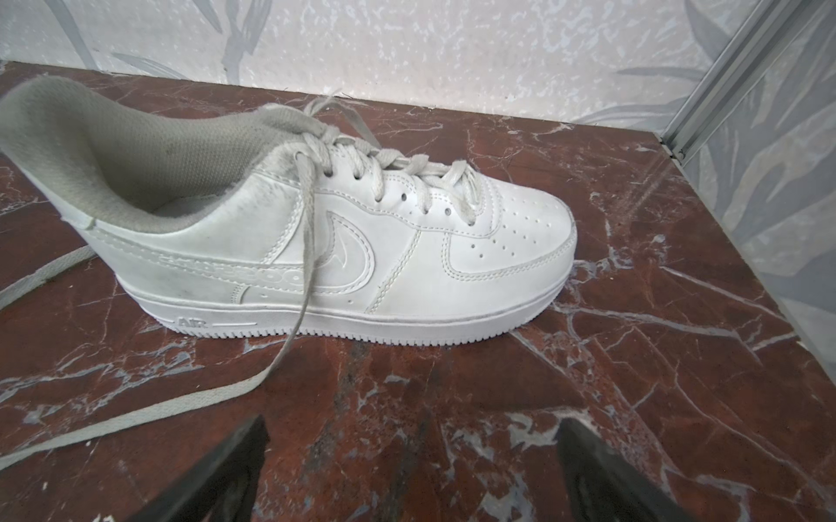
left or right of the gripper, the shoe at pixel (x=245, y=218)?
left
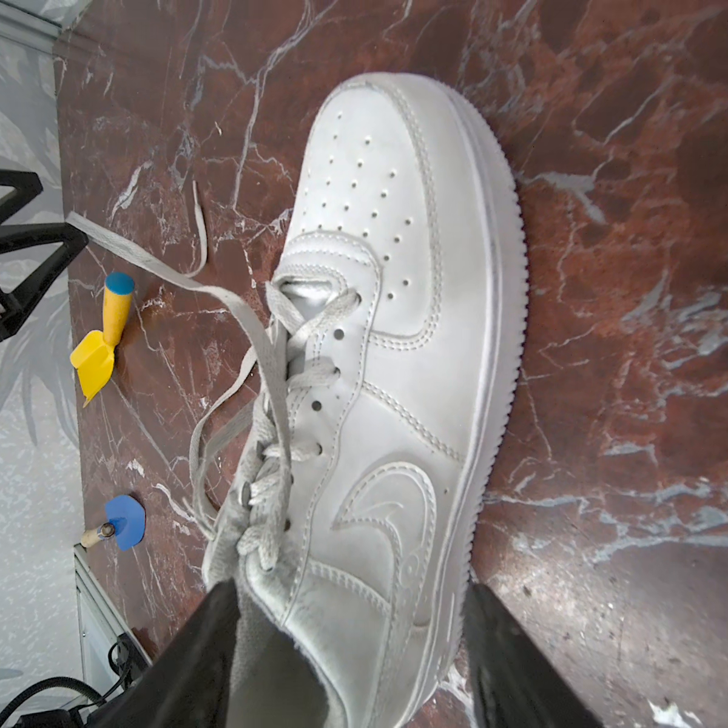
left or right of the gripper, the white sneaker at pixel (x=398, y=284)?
right
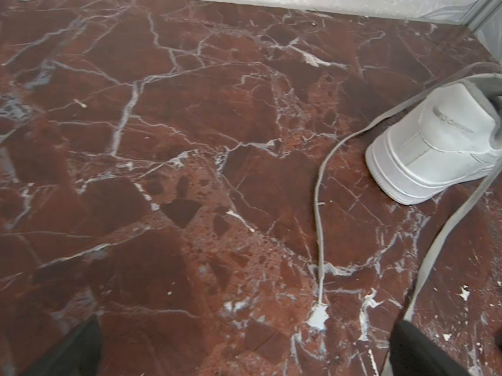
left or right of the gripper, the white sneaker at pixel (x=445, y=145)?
right
